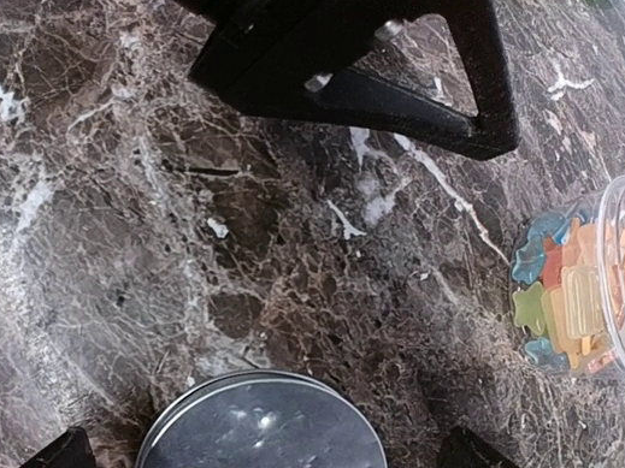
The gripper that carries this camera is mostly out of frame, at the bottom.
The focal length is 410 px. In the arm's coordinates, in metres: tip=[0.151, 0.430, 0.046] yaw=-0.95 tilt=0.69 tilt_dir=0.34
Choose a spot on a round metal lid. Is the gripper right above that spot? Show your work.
Round metal lid: at (259, 451)
Where the gripper would land: (251, 436)
Error right in the image: about 0.003 m
Error up in the image: about -0.005 m
Image right, in the arm's axes = (cos(yaw), sin(yaw)) = (cos(-0.95), sin(-0.95)) = (0.582, -0.813)
Image up, in the arm's axes = (-sin(yaw), cos(yaw)) = (0.813, 0.582)
Move = error right * image right + error up * image up = 0.003 * (0.582, -0.813) + (-0.005) * (0.813, 0.582) = (-0.002, -0.005) m
New position = tip + move = (0.151, 0.430) + (-0.002, -0.005) = (0.149, 0.425) m
Distance to move = sqrt((-0.002)^2 + (-0.005)^2) = 0.005 m
Lined up (within 0.02 m)? 0.005 < 0.02, so yes
